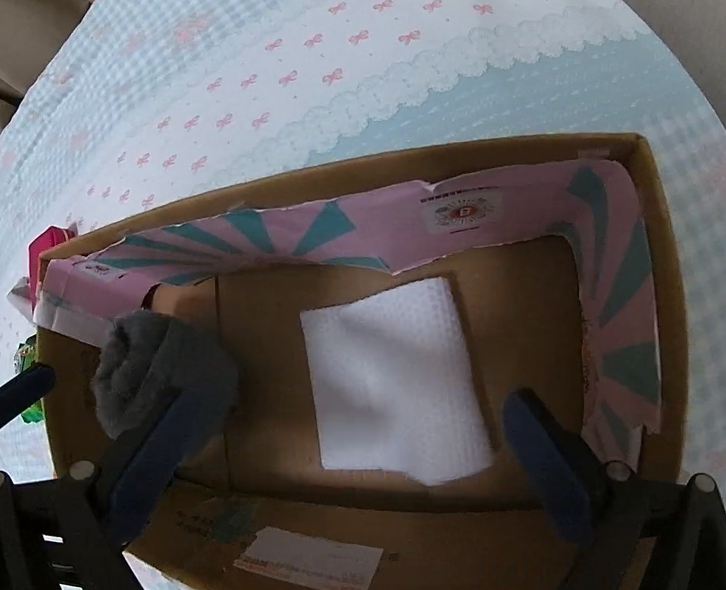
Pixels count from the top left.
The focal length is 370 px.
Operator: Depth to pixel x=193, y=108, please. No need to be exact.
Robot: Approximately 25 cm.
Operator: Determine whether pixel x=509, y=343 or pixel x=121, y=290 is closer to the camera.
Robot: Pixel x=509, y=343, it seems.
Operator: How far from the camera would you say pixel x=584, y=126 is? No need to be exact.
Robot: Somewhere near 16 cm.
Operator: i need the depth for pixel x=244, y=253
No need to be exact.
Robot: Its depth is about 17 cm.
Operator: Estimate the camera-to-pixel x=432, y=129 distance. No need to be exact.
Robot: Its depth is about 19 cm.
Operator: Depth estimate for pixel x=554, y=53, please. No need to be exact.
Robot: Close to 17 cm.
